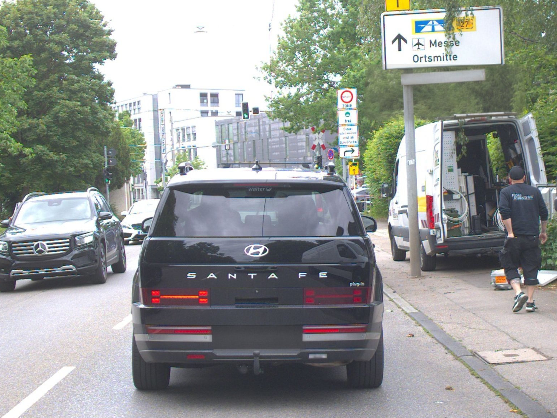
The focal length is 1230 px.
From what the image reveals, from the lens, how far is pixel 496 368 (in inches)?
411

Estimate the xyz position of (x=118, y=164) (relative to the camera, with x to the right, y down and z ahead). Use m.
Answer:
(-8.57, -2.36, 66.04)

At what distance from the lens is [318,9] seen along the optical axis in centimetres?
5980

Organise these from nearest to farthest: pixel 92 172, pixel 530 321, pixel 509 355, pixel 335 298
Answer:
1. pixel 335 298
2. pixel 509 355
3. pixel 530 321
4. pixel 92 172

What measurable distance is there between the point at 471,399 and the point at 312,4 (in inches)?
2044

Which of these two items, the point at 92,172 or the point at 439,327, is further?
the point at 92,172

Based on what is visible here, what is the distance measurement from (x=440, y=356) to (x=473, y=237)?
374 inches

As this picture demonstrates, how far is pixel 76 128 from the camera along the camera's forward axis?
56.5 metres

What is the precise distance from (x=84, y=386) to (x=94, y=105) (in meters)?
52.7

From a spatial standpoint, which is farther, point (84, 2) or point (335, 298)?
point (84, 2)

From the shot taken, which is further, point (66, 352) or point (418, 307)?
point (418, 307)

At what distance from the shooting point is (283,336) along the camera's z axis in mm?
8368

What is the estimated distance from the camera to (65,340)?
13.0 m

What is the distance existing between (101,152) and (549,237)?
45175mm

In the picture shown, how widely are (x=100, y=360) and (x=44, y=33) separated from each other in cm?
5248

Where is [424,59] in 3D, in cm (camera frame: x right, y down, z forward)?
(244, -246, 2048)

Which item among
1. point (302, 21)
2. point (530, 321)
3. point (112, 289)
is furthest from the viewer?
point (302, 21)

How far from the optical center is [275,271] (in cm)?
811

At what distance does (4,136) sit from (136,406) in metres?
26.9

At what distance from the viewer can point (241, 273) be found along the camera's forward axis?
8.28m

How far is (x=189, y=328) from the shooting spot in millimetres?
8362

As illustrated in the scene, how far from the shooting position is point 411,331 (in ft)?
44.6

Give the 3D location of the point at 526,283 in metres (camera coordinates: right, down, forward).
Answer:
(2.83, 0.84, 14.03)
